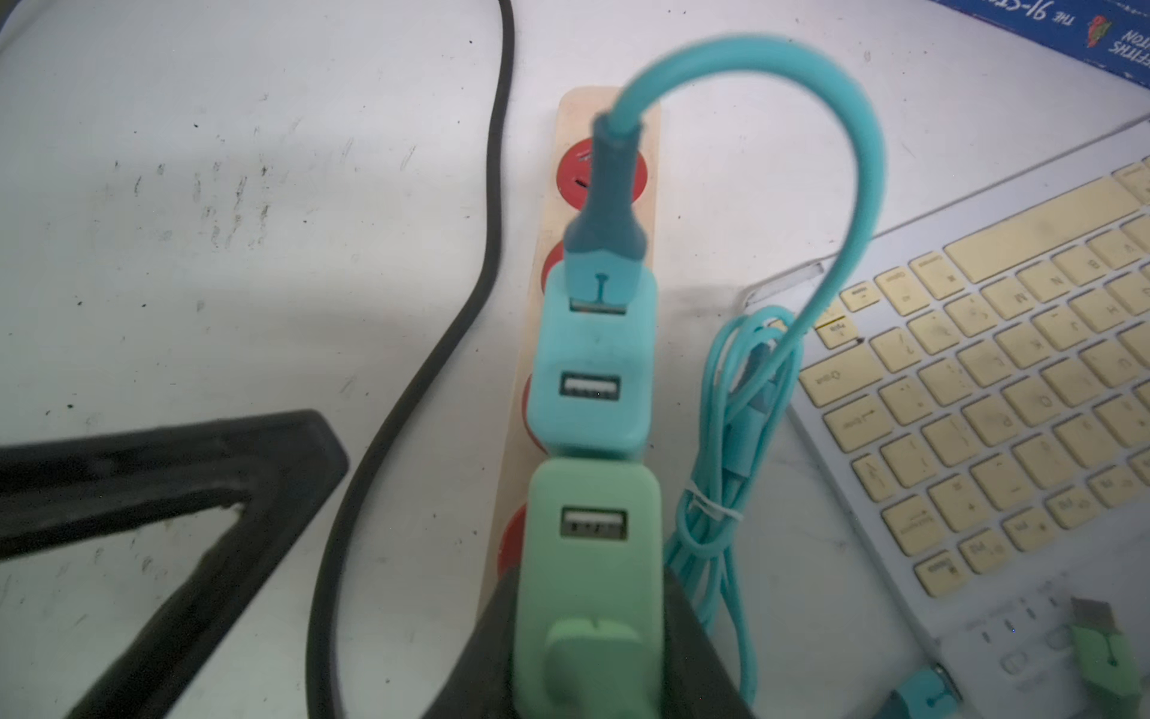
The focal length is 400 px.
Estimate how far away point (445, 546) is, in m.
0.15
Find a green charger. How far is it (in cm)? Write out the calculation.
Location: (589, 607)
Edge pixels: (518, 587), (662, 592)
Size in pixels = sqrt((662 - 518)**2 + (592 - 587)**2) = 144 px
Physical size ~ 2.6 cm
Distance from the camera = focal length * physical size / size in pixels = 400 * 2.6 / 144 = 7.2 cm
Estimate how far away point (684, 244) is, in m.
0.19
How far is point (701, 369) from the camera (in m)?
0.17
